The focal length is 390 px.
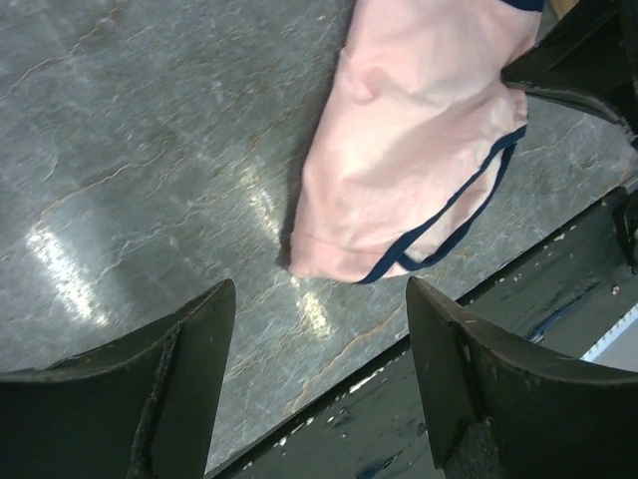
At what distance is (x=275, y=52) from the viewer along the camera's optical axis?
8.02 inches

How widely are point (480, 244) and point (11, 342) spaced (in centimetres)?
27.5

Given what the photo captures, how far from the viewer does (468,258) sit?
10.85 inches

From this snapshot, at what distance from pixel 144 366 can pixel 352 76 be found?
0.178m

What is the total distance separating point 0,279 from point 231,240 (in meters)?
0.098

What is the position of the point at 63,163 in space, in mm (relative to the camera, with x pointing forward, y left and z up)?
(168, 114, 34)

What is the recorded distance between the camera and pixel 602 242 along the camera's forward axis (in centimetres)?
34.1

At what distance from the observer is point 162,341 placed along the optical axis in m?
0.088

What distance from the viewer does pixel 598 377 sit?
0.198ft

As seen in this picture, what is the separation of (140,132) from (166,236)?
0.163ft

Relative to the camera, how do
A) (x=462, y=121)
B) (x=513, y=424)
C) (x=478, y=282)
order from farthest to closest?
(x=478, y=282), (x=462, y=121), (x=513, y=424)

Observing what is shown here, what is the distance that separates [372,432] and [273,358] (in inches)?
3.51

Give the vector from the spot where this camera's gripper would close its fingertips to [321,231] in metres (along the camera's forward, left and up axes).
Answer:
(0.059, 0.000, 0.024)

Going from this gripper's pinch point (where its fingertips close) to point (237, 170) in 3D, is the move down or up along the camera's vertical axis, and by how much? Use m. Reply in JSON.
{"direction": "up", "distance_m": 0.055}

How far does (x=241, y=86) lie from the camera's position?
19.8 cm

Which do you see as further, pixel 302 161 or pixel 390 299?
pixel 390 299

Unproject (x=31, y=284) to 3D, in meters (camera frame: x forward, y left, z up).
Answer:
(0.167, 0.127, -0.019)

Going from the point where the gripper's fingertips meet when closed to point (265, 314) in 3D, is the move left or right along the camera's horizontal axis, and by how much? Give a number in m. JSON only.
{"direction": "left", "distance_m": 0.031}

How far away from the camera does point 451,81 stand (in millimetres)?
237

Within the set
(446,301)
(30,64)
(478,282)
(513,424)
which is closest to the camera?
(513,424)

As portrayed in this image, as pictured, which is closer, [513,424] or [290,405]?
[513,424]

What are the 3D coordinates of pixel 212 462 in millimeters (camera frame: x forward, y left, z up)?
(209, 60, -119)

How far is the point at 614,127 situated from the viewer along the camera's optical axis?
33.7 centimetres

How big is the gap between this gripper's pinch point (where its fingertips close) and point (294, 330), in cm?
8.2

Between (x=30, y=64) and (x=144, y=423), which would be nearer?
(x=144, y=423)

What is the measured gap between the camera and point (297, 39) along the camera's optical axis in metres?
0.208

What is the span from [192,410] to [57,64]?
6.15 inches
